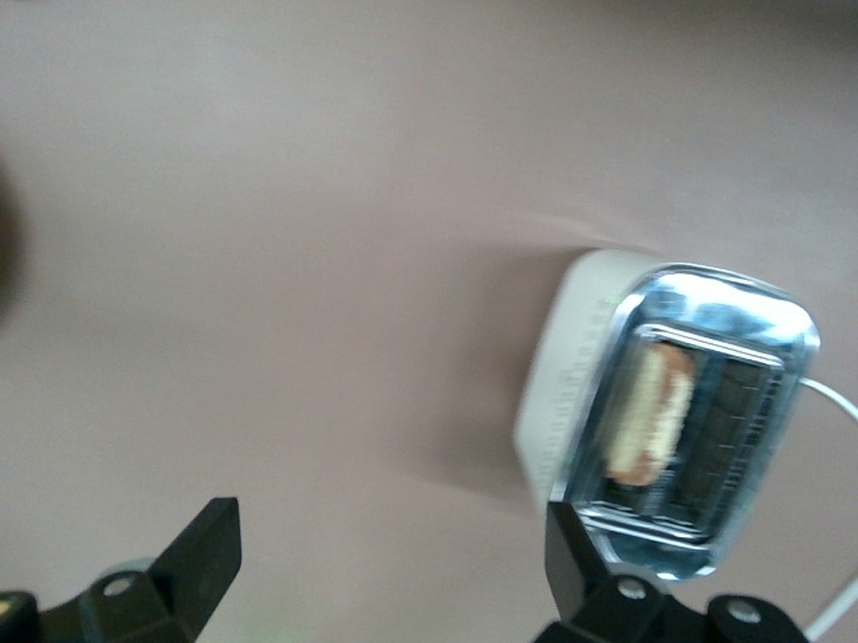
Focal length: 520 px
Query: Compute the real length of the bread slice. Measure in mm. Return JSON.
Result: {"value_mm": 112}
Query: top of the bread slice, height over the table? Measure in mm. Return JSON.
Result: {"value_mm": 178}
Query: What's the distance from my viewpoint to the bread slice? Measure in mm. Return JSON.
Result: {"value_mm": 384}
